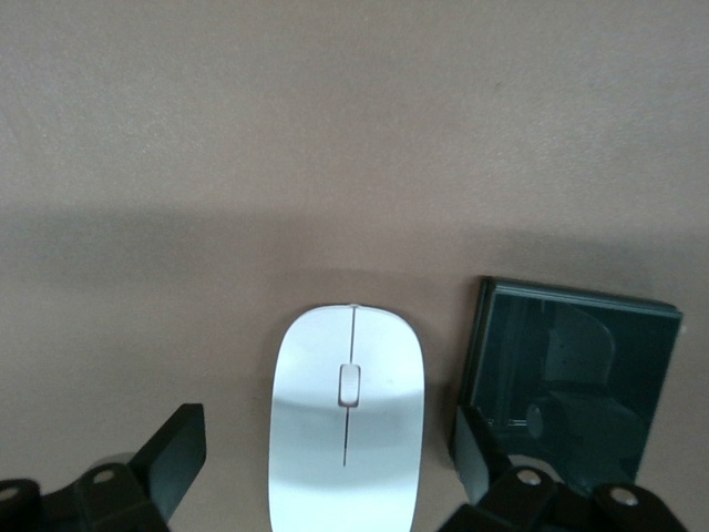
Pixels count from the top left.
| the black phone @ (576, 376) camera distance | 15.7 cm |
| TCP delta to the white mouse @ (349, 410) | Right: 0.7 cm, up: 1.4 cm and back: 1.1 cm |
| L/R offset from the gripper to the black phone @ (576, 376) | Right: 9.1 cm |
| Vertical direction from the tool axis to the black phone @ (576, 376) in wrist view | Up |
